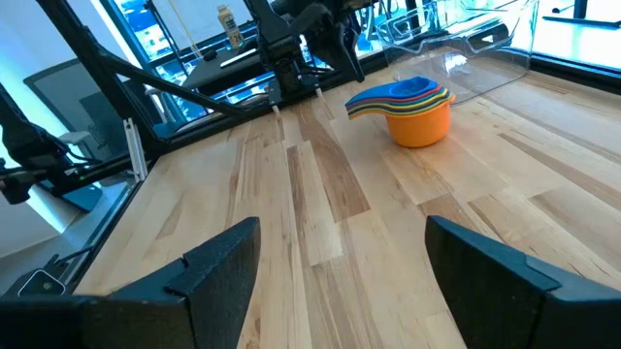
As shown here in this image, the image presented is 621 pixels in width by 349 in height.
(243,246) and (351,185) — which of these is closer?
(243,246)

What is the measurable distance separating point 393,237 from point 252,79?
2.929 ft

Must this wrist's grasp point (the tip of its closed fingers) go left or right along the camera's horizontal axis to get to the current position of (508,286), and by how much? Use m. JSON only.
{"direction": "right", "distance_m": 0.031}

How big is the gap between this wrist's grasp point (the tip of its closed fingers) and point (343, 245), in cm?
22.0

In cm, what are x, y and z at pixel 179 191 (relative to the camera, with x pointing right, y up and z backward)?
(-24.6, -2.8, -56.0)

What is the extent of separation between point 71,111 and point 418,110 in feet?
7.39

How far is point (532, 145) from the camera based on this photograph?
13.66 inches

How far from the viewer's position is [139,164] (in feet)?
2.26

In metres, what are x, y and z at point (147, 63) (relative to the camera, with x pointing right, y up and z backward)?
(-1.869, 1.245, -3.449)

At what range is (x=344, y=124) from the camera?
55.2cm

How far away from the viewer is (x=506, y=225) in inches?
10.84

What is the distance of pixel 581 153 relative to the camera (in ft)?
1.03

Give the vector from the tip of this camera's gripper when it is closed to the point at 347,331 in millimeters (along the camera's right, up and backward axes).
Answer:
(14, -104, -137)

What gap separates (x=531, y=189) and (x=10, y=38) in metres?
2.74

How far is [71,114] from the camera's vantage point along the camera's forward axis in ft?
6.25

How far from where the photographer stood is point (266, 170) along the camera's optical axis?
515 mm

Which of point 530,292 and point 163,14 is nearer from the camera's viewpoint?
point 530,292

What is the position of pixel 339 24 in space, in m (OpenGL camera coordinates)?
(0.031, 0.209, -0.431)

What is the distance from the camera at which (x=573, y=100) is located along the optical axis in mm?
388

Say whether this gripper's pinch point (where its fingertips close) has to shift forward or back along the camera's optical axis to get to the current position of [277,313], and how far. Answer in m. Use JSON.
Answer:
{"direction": "forward", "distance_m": 0.173}

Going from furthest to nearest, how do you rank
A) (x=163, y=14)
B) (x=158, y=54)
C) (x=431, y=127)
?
(x=158, y=54)
(x=163, y=14)
(x=431, y=127)

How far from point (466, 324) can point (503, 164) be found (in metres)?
0.31

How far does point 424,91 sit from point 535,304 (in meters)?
0.36

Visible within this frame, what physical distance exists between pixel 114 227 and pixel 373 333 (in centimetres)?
49.5

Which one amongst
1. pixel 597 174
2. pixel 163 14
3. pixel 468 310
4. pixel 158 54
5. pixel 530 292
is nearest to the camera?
pixel 530 292

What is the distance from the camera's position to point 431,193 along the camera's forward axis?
0.34 metres
